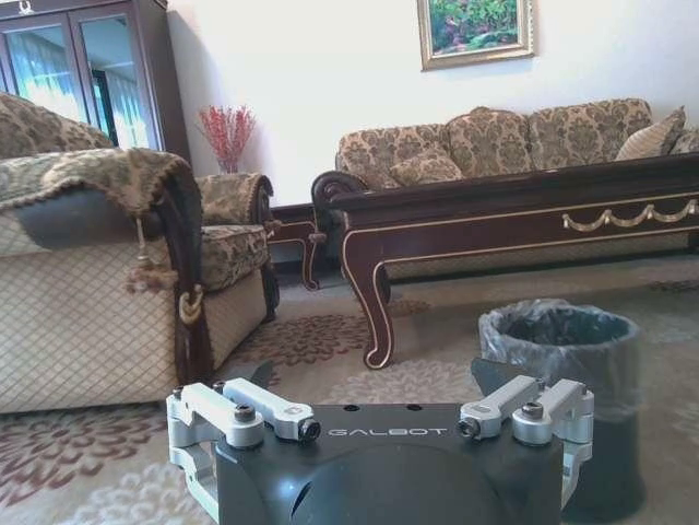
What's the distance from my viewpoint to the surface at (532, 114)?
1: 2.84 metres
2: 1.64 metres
1: 2.84 metres
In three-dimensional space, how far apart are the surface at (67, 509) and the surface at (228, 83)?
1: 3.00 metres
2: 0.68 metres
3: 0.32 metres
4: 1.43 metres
1: 3.00 metres
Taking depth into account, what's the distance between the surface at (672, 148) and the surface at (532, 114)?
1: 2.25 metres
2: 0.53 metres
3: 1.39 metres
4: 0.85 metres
4: 0.85 metres
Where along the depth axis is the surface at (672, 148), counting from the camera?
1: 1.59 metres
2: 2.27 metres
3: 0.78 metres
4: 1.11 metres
2: 2.27 metres
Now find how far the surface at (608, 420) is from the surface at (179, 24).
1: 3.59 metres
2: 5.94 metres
1: 3.59 metres
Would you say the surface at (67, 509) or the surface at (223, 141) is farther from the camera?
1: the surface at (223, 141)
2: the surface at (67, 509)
1: the surface at (223, 141)
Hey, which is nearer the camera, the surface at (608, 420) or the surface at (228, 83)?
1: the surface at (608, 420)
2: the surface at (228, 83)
1: the surface at (608, 420)
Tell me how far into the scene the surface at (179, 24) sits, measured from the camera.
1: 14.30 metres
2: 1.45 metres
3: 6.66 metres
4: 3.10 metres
4: 3.10 metres
